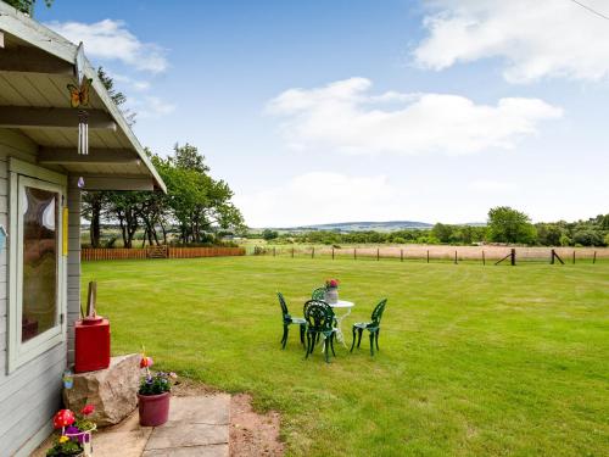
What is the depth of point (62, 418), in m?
3.292
